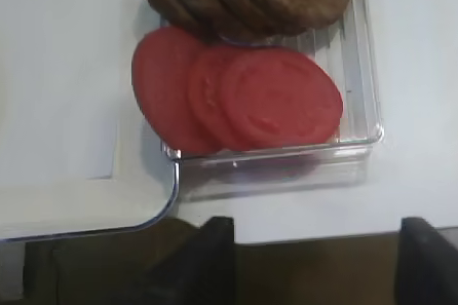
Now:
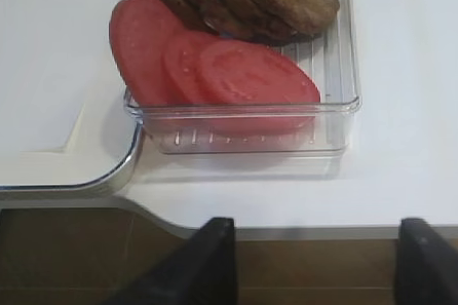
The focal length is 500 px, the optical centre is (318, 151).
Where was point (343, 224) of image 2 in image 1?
[372, 231]
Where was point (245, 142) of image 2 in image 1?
[276, 160]
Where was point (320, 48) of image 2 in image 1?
[337, 31]
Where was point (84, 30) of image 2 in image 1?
[97, 31]
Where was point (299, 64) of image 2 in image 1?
[317, 56]
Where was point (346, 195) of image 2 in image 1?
[373, 201]
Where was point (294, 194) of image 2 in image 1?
[325, 204]
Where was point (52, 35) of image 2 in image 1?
[68, 41]
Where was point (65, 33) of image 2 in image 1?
[79, 37]
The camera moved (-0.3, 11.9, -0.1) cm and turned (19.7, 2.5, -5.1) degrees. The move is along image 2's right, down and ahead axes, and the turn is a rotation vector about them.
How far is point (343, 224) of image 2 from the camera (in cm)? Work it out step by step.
Match in image 1: (372, 231)
Lens distortion: small
With the camera's turn undone = (372, 231) rotated by (-19.7, -2.5, 5.1) degrees = (339, 429)
Disparity in y = 429 − 224 = 205 px
Pixels from centre = 429 − 151 = 278 px
Depth = (focal length × move down − pixels from centre × move ahead) ÷ disparity = (500 × 11.9 − 278 × (-0.1)) ÷ 205 = (5950 − (-27.8)) ÷ 205 = 5977.8 ÷ 205 = 29.2 cm
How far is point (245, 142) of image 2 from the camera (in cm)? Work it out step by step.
Match in image 1: (276, 160)
Lens distortion: small
With the camera's turn undone = (276, 160) rotated by (-19.7, -2.5, 5.1) degrees = (241, 335)
Disparity in y = 335 − 142 = 193 px
Pixels from centre = 335 − 151 = 184 px
Depth = (focal length × move down − pixels from centre × move ahead) ÷ disparity = (500 × 11.9 − 184 × (-0.1)) ÷ 193 = (5950 − (-18.4)) ÷ 193 = 5968.4 ÷ 193 = 30.9 cm
